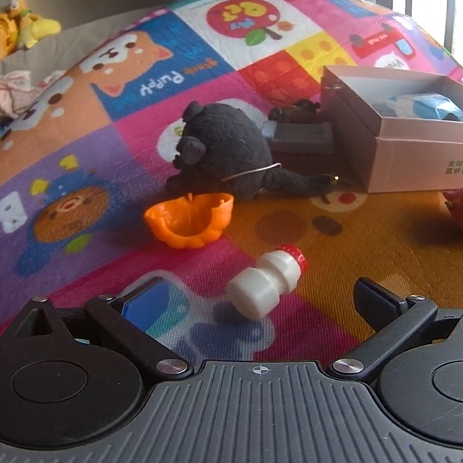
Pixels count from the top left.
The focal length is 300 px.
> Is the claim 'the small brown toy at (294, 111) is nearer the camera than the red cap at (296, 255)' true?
no
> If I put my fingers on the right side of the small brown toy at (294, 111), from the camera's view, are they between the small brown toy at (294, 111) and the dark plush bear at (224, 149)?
no
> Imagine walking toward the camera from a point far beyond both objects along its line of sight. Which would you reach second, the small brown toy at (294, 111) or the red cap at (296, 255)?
the red cap
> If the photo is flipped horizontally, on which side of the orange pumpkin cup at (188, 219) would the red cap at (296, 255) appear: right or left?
left
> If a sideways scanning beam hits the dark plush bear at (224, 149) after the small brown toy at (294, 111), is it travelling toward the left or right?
left
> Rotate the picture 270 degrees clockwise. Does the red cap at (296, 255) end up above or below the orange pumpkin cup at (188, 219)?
above
